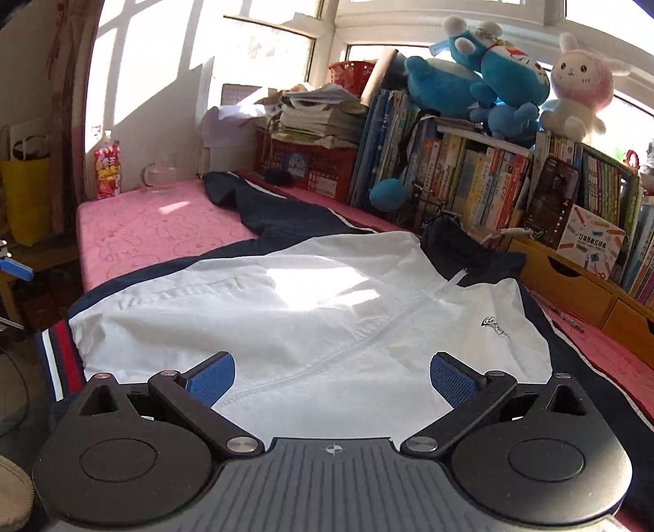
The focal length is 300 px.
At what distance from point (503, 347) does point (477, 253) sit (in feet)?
0.861

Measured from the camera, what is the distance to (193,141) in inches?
27.69

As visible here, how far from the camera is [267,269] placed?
1.130 ft

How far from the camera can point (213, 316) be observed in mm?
264

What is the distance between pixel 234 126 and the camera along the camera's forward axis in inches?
30.22

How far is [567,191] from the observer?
1.403 ft

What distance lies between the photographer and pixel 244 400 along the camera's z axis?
0.658ft

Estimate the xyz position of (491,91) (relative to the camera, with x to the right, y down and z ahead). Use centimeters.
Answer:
(31.0, -37.7, 46.3)

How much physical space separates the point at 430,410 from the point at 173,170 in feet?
2.229

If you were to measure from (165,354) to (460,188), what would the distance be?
0.608m

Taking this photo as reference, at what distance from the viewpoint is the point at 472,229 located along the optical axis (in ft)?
1.802

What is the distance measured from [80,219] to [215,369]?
576 millimetres

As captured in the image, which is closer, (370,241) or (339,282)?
(339,282)

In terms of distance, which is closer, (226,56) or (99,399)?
(99,399)

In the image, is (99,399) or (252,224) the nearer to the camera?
(99,399)

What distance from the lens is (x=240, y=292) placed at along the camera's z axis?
0.302 m

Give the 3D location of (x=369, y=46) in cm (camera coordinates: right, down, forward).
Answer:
(11.5, -76.7, 77.8)
